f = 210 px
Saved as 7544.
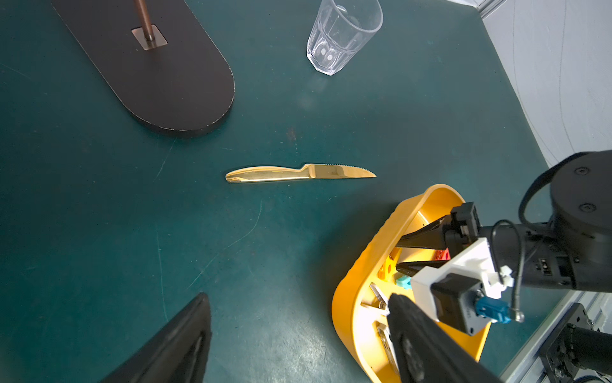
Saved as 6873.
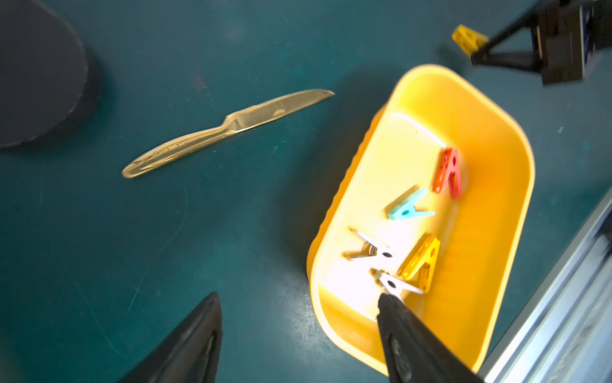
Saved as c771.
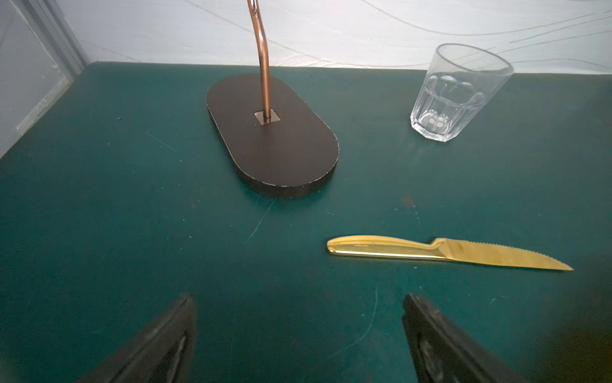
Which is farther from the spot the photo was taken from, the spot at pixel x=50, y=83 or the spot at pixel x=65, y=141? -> the spot at pixel x=50, y=83
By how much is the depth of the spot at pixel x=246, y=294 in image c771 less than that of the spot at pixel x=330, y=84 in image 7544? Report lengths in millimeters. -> 181 millimeters
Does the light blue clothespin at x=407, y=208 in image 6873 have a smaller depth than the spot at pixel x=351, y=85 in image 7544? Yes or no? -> yes
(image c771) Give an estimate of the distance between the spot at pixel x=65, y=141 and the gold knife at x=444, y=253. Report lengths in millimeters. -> 403 millimeters
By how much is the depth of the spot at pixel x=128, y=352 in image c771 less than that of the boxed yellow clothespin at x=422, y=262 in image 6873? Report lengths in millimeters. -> 170 millimeters
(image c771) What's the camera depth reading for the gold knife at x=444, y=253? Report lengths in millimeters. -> 188 millimeters
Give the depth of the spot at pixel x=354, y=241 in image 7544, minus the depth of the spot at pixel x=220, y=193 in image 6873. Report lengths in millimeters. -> 86 millimeters
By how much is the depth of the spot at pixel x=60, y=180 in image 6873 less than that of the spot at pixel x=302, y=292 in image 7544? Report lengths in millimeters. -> 69 millimeters
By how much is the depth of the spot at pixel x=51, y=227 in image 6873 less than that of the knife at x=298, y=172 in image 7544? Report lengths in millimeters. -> 104 millimeters
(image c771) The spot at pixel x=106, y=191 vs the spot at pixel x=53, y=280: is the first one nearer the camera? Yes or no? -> no
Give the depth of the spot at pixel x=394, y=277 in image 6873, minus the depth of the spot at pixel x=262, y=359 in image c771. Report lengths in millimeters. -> 95 millimeters
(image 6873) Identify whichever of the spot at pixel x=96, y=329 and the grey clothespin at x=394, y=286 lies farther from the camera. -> the grey clothespin at x=394, y=286
